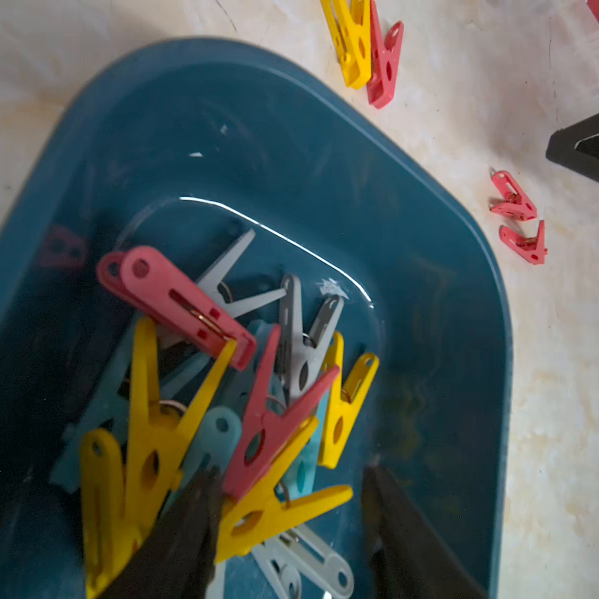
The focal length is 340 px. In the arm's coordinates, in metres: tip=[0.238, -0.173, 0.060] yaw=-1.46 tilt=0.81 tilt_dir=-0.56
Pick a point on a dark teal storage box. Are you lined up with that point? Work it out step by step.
Dark teal storage box: at (453, 260)
Where the gripper would land, going straight down: (256, 465)
Gap right in the picture ≈ 0.077 m
Gap up in the picture ≈ 0.070 m
Picture right, in the arm's axes = (cos(yaw), sin(yaw)) = (cos(-1.46), sin(-1.46)) = (0.111, -0.994)
Picture up, in the arm's axes = (-sin(yaw), cos(yaw)) = (0.994, 0.111)
Move = gap right × picture right + gap up × picture up = 0.077 × (0.111, -0.994) + 0.070 × (0.994, 0.111) = (0.078, -0.069) m
Target = tip + move = (0.238, -0.173) + (0.078, -0.069) = (0.316, -0.242) m
Length of the move = √(0.078² + (-0.069)²) = 0.104 m
Lined up (within 0.02 m)? 0.104 ≥ 0.02, so no
